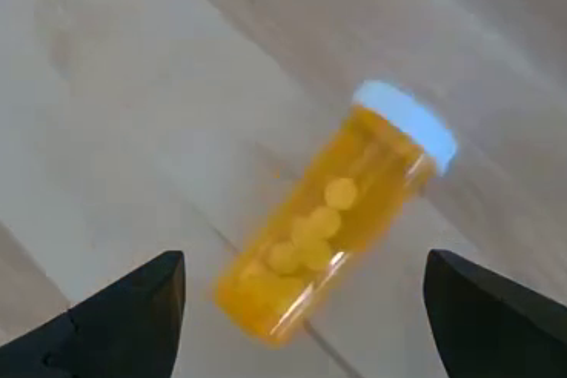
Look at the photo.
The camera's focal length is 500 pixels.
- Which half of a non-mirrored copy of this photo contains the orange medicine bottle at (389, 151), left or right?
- right
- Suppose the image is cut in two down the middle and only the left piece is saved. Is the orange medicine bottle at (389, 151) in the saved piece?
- no
